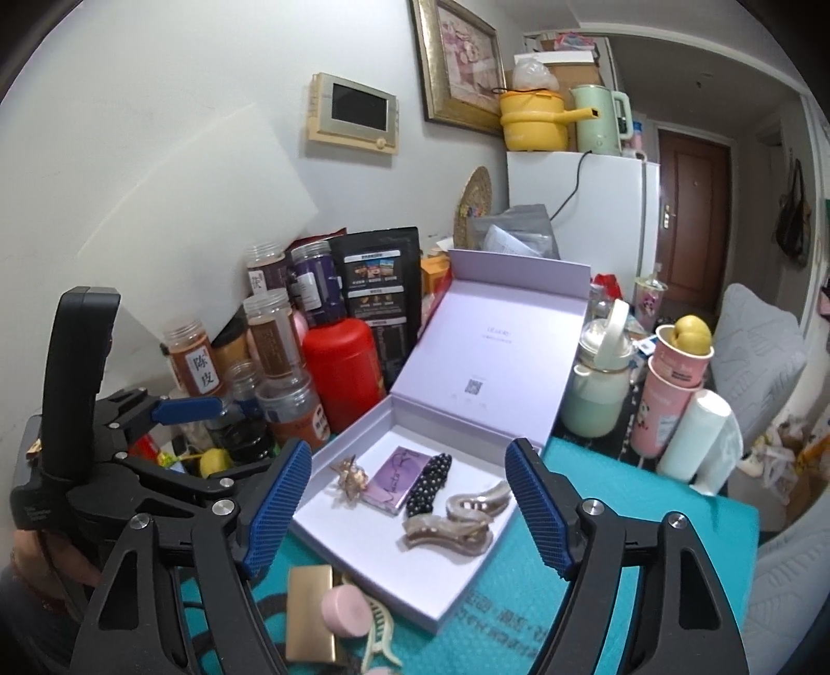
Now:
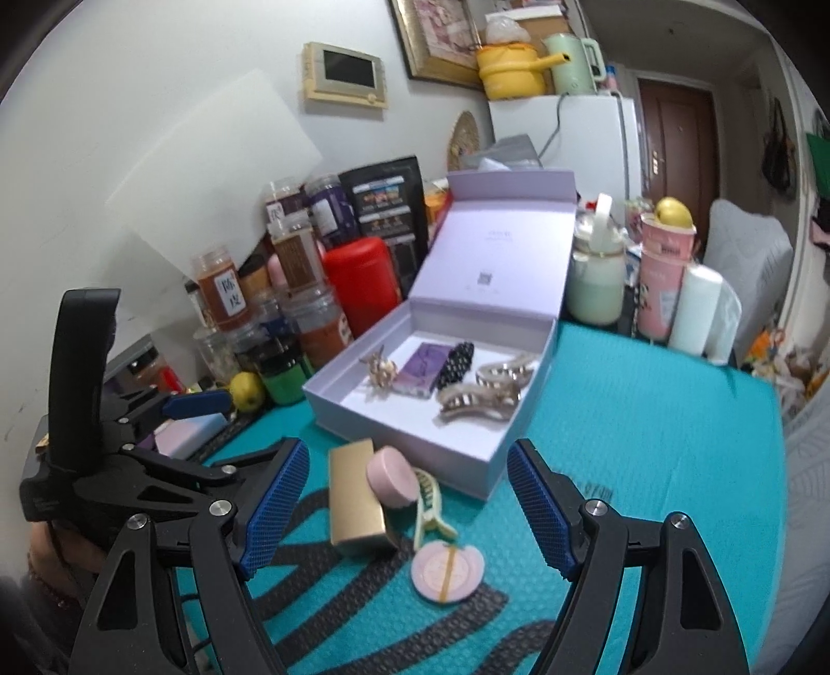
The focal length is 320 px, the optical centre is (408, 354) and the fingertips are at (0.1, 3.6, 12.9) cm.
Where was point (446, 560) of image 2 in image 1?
out of view
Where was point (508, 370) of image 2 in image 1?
[481, 504]
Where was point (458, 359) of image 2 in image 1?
[432, 479]
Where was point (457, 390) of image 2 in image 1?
[423, 523]
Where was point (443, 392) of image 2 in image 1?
[409, 523]
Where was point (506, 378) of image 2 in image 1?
[477, 514]
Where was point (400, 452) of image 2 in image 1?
[357, 587]
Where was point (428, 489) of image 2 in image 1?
[380, 620]
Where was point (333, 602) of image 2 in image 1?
out of view
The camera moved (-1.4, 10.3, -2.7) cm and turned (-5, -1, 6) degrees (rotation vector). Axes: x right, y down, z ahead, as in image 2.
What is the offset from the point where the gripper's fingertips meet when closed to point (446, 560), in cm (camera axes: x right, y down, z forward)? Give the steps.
In image 1: out of view, so can't triangulate
Depth ≈ 20.3 cm
Right of the camera ≈ 2.9 cm
Down from the camera ≈ 15.5 cm
Offset = (right, down, depth) − fingertips = (2.9, 15.5, 20.3) − (0.1, 3.6, 12.9) = (2.8, 11.9, 7.4) cm
Between the fingers? no
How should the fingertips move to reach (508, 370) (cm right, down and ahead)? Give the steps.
In image 1: (481, 504)
Lens distortion: too large to triangulate
Depth ≈ 33.7 cm
Right of the camera ≈ 10.9 cm
Down from the camera ≈ 1.8 cm
Offset = (right, down, depth) − fingertips = (10.9, 1.8, 33.7) − (0.1, 3.6, 12.9) = (10.8, -1.8, 20.8) cm
Between the fingers? no
